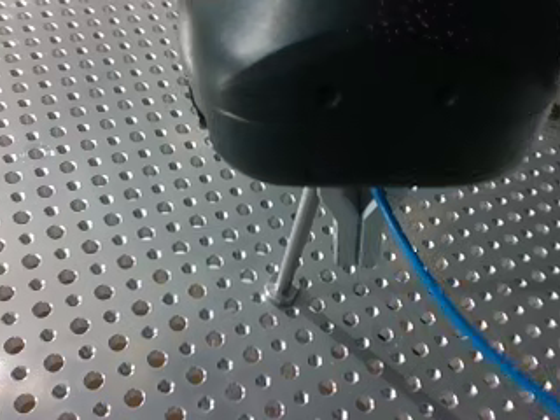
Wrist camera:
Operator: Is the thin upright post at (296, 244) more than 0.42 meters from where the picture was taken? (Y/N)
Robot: N
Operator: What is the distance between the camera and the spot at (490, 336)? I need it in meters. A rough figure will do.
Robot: 0.29
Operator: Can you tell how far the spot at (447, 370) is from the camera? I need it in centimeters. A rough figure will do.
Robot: 27
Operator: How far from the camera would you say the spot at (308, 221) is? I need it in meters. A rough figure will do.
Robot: 0.23
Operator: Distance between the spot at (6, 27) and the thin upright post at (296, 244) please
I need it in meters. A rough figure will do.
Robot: 0.27
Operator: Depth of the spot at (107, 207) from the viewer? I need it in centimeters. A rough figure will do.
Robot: 30
